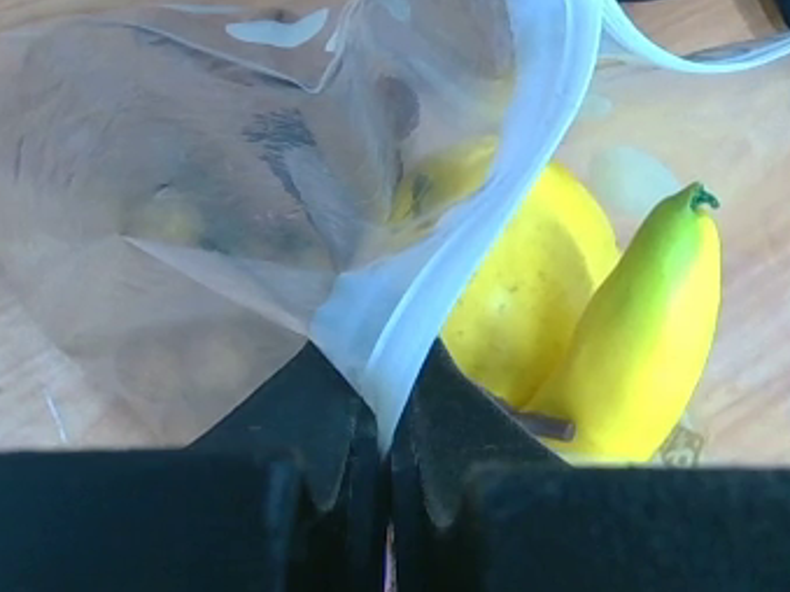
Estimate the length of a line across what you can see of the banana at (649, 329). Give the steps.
Physical size ≈ 2.7 cm
Opposite edges: (595, 296), (704, 363)
Size in pixels = √((704 - 595)² + (363 - 296)²) = 128 px
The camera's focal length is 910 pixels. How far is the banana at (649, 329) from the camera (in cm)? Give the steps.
Depth = focal length · physical size / size in pixels = 910 · 2.7 / 128 = 19.2 cm
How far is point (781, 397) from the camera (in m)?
0.42
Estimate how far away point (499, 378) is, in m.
0.21
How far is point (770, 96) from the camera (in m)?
0.42
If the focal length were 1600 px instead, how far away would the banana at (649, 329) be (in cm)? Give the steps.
Depth = focal length · physical size / size in pixels = 1600 · 2.7 / 128 = 33.8 cm
